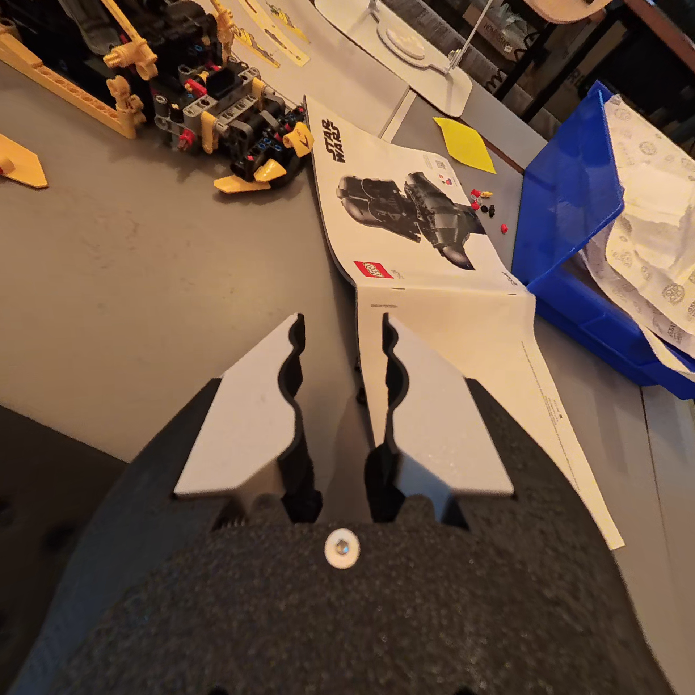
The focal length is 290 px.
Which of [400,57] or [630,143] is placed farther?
[400,57]

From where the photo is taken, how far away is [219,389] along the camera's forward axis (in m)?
0.09

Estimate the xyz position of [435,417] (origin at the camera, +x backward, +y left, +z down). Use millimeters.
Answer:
(-79, -24, 19)

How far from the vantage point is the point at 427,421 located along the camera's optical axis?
78 mm

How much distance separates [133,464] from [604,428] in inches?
13.63

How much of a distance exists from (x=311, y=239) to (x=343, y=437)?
0.463 ft

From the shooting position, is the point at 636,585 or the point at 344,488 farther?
the point at 636,585

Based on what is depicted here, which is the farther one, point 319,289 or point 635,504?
point 635,504

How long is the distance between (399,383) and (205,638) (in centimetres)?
7.4

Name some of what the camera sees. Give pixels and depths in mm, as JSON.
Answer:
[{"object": "white booklet", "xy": [421, 270], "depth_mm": 226}, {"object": "grey table", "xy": [158, 263], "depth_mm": 163}]

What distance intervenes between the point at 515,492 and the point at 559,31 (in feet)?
12.92

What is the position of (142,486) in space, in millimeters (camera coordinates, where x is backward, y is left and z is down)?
(-63, 45, 30)

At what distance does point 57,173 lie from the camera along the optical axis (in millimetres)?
160

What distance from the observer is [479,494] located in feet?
0.20

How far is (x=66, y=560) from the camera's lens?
0.10 meters

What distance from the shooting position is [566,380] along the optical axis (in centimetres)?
26.9

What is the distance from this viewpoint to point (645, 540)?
230mm

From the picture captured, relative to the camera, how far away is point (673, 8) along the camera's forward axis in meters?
1.49
